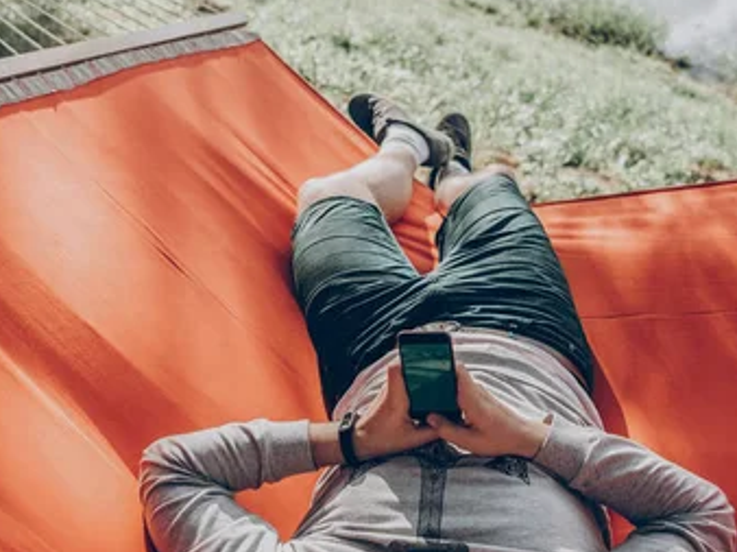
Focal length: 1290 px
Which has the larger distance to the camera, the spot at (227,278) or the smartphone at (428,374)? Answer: the spot at (227,278)
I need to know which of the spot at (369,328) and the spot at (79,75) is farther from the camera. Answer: the spot at (79,75)
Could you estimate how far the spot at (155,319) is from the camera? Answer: 2.25 m
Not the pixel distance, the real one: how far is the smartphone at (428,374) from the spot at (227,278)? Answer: 0.63 m
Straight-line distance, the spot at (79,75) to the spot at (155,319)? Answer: 0.65 m
